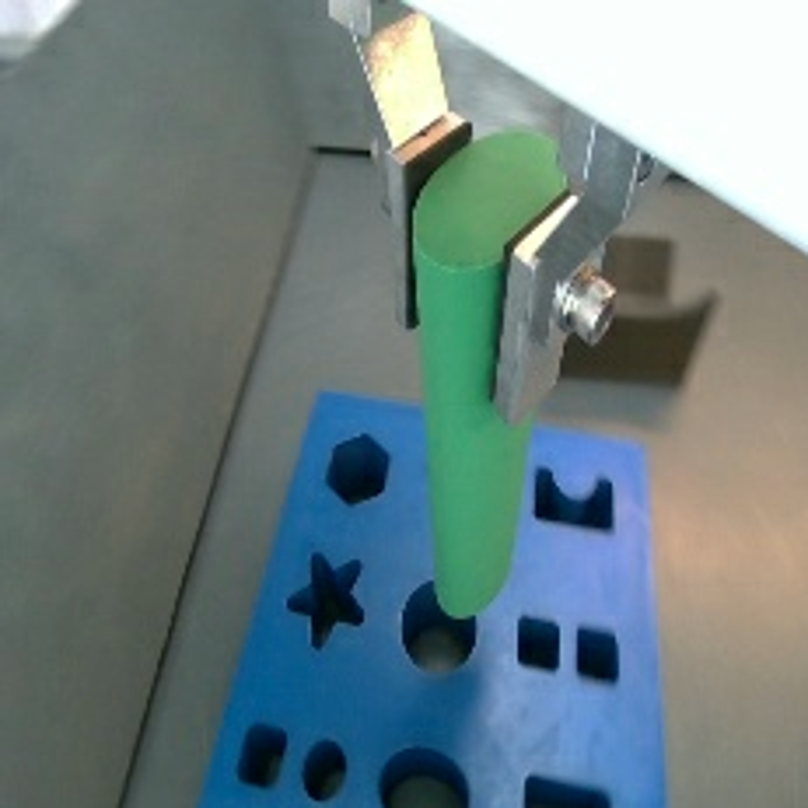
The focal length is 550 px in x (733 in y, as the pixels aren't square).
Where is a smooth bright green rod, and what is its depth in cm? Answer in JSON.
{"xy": [463, 218], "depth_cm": 12.7}
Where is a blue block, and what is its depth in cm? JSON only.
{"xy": [540, 757], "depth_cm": 27.8}
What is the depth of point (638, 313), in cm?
41.3
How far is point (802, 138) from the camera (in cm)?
6.3
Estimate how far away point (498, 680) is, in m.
0.30
